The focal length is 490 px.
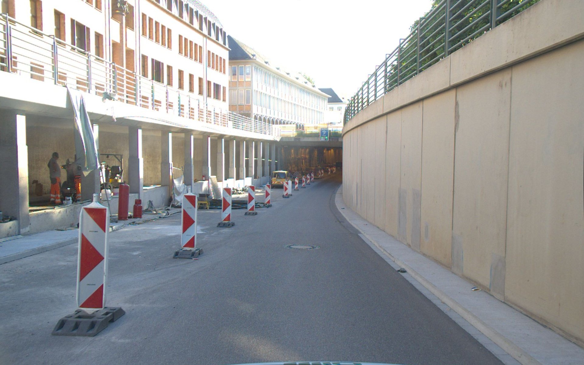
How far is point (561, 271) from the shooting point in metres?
4.79

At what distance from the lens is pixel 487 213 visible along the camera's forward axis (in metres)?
6.64

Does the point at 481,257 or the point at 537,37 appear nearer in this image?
the point at 537,37

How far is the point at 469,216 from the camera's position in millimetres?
7287

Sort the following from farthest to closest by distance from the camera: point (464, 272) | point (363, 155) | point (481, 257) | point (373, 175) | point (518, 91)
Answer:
1. point (363, 155)
2. point (373, 175)
3. point (464, 272)
4. point (481, 257)
5. point (518, 91)

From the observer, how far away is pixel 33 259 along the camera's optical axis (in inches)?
341

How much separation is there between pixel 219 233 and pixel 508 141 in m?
8.96

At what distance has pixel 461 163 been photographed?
24.9ft

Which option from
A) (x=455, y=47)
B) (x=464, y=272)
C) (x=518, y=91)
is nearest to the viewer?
(x=518, y=91)

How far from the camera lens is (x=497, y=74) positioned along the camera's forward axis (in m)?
6.35

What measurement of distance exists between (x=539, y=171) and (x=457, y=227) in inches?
105

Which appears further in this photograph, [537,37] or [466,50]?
[466,50]

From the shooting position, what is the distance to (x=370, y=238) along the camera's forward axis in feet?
42.6

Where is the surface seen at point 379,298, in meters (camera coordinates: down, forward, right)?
(1.50, 6.50, 1.09)

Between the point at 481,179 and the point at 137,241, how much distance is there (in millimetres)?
8020

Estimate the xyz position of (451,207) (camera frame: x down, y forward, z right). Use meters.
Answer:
(0.45, 8.11, 2.56)

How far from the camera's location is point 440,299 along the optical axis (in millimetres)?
6426

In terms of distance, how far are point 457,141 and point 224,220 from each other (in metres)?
9.41

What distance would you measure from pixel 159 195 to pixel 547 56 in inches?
759

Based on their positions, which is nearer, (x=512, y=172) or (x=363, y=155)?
(x=512, y=172)

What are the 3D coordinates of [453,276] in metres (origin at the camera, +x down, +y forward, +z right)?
(1.40, 7.48, 2.39)

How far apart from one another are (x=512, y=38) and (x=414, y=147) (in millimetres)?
5052

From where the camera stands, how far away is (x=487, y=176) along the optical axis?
663 centimetres
